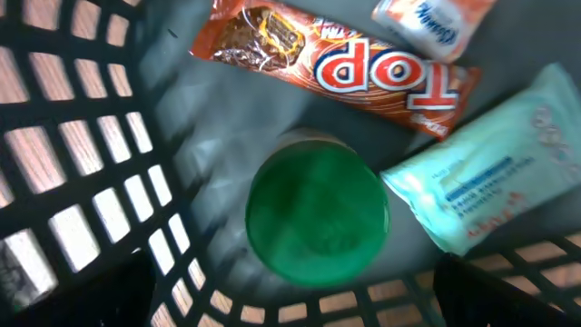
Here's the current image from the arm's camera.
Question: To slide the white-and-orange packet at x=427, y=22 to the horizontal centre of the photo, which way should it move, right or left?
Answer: Left.

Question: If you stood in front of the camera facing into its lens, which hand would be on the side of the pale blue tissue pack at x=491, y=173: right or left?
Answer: Left.

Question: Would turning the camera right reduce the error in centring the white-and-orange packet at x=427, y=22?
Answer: Yes.

